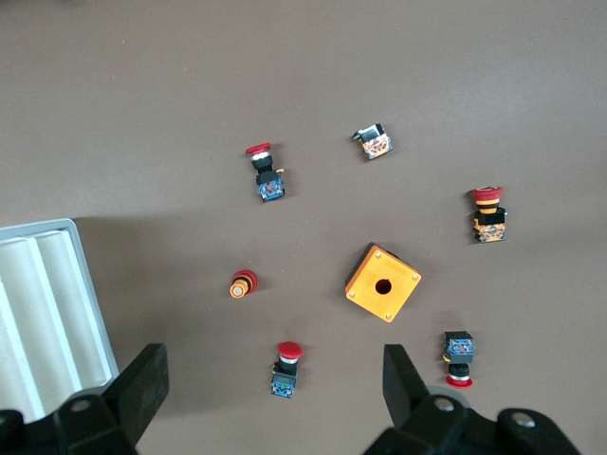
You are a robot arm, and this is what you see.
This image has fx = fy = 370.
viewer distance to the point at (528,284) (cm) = 54
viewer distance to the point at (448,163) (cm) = 52
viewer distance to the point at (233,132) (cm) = 53
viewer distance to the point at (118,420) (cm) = 11
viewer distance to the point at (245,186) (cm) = 54
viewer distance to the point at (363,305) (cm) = 49
